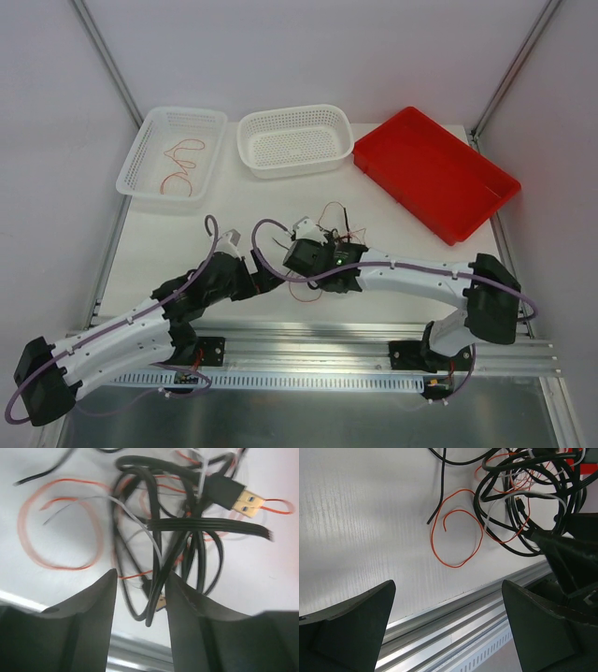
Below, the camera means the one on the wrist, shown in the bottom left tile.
The lateral move that lines the hand up with the flat black ribbon lead @ 201,524 is 34 millimetres to the right.
The gap between the jaw tips and the USB plug @ 231,494 is about 100 millimetres.
